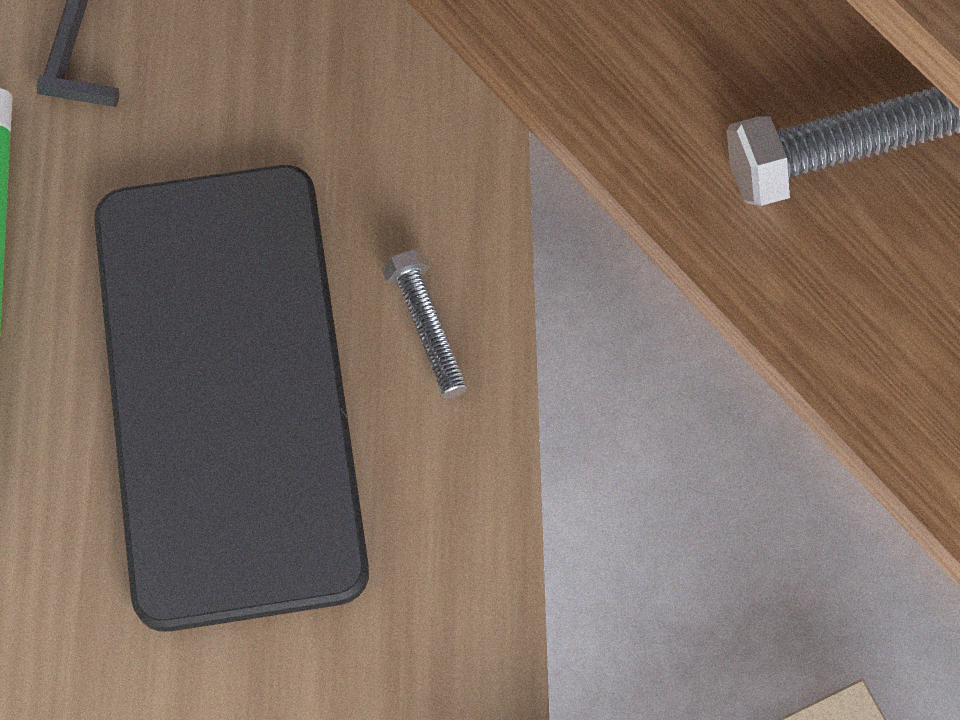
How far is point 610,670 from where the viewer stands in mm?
600

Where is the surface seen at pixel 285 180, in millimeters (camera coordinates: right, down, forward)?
(-60, -56, 653)

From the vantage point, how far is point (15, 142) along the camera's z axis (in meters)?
0.668

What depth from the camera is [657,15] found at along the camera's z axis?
26.24 inches

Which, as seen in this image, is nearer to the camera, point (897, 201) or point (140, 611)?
point (140, 611)

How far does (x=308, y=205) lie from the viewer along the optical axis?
64.9cm

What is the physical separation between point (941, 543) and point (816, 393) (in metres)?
0.057

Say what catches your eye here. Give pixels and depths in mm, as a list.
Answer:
- bolt (425, 318): 633 mm

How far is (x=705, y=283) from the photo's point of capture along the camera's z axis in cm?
63.1

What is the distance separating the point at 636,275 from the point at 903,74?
0.106m

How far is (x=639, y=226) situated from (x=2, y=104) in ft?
0.671

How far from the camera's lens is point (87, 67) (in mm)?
678

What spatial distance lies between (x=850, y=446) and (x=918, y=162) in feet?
0.317

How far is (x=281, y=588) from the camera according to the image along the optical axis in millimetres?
603

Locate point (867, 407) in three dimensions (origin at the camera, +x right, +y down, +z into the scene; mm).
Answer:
(114, 14, 615)

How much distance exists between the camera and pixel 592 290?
64.6 centimetres

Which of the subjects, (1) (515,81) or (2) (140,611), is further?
(1) (515,81)
